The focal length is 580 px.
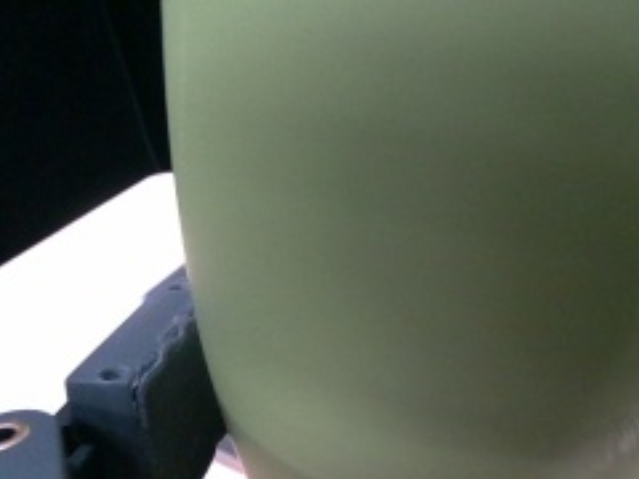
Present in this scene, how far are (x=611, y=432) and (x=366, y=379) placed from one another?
2.7cm

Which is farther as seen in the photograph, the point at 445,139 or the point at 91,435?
the point at 91,435

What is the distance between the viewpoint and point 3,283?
1.688 ft

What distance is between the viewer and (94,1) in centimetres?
121.9

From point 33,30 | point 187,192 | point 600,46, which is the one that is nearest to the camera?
point 600,46

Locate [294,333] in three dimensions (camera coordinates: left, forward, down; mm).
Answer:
(2, 58, 9)

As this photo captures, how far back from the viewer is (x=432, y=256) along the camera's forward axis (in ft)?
0.160

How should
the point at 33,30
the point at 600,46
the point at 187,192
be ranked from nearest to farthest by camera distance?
the point at 600,46
the point at 187,192
the point at 33,30

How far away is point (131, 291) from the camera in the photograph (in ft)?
1.585

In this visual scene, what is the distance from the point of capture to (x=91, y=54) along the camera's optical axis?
1242 mm

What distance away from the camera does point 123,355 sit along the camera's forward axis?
75mm

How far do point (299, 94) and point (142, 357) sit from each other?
0.139ft

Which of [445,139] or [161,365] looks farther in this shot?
[161,365]

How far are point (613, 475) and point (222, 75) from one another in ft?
0.195

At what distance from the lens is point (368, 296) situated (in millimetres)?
53

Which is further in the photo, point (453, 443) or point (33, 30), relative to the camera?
point (33, 30)

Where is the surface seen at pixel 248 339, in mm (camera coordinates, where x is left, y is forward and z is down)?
(7, 63, 11)

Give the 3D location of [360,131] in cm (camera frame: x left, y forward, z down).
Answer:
(-0.3, 4.6, -0.8)

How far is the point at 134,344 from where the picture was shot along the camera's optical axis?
3.02 inches

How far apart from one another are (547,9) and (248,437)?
5.9 cm

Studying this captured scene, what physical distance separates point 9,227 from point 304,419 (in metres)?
1.255

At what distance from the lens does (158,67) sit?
4.526 ft
